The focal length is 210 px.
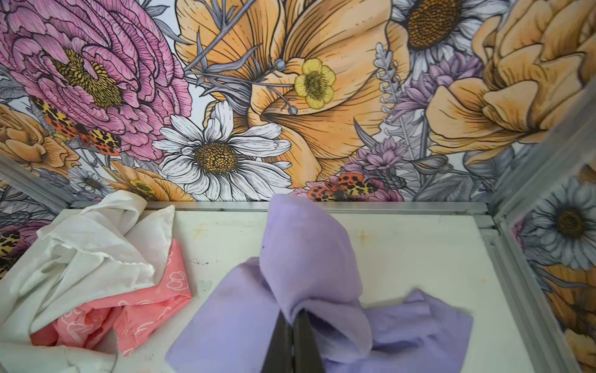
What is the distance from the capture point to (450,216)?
405 mm

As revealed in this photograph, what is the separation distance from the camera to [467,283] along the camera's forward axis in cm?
33.8

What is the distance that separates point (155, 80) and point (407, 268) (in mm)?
514

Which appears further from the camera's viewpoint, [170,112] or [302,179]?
[302,179]

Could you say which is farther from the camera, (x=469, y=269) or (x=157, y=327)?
(x=157, y=327)

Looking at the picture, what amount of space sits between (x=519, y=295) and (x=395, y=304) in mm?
194

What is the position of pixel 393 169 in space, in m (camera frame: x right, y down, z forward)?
(0.195, -0.050, 0.400)

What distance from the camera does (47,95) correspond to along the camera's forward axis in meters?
0.388

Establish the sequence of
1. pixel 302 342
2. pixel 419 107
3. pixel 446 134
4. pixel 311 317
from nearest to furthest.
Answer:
pixel 302 342 < pixel 311 317 < pixel 419 107 < pixel 446 134

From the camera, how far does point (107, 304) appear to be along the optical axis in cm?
35.5

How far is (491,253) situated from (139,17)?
0.635 metres

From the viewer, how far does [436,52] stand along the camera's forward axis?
0.250m

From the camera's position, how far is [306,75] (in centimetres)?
29.2

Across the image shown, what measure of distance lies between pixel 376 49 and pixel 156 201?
64.8 cm

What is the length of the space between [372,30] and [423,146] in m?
0.196

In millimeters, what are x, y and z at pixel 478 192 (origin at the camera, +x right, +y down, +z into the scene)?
(372, -10, 414)

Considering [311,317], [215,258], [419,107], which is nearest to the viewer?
[311,317]

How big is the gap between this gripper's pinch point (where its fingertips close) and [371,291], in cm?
31.6

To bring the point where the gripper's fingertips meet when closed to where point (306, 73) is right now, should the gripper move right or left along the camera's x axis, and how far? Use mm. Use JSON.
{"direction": "right", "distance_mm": 21}

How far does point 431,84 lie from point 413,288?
294 mm

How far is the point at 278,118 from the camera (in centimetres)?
35.1

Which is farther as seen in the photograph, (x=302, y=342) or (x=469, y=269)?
(x=469, y=269)

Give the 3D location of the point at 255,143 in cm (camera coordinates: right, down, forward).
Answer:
(-7.1, -9.6, 39.9)

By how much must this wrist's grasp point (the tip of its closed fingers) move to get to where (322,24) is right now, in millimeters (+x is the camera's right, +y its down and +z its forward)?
(37, -242, 152)

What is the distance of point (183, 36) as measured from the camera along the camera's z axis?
0.279 meters

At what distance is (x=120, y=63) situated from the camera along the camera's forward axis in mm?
320

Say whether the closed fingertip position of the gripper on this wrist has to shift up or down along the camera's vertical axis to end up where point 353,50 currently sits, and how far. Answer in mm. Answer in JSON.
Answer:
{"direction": "up", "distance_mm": 223}
